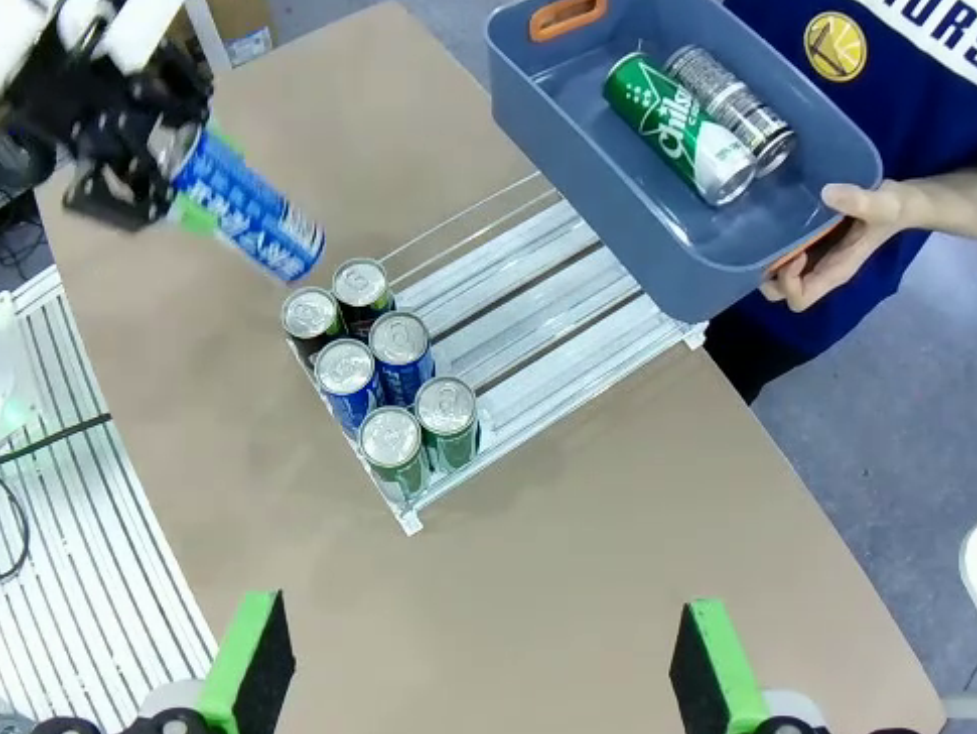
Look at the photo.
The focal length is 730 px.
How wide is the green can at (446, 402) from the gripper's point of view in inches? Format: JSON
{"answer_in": 1.7}
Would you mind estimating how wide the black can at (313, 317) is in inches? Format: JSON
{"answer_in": 2.2}
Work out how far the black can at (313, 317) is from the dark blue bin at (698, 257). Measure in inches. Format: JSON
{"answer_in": 14.0}
